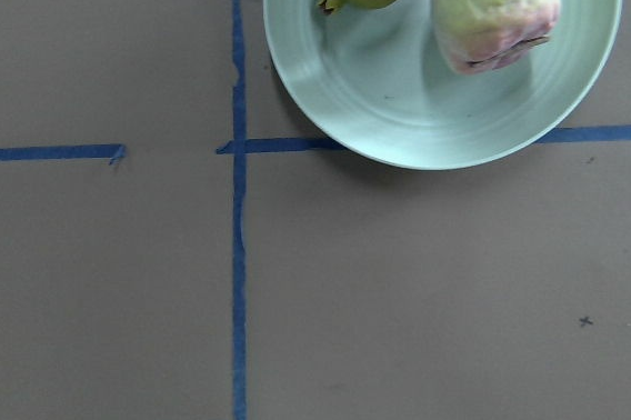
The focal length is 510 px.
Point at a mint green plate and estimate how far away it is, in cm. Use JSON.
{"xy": [366, 72], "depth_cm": 36.3}
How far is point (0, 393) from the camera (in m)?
0.397
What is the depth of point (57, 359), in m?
0.392
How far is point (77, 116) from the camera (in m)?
0.399
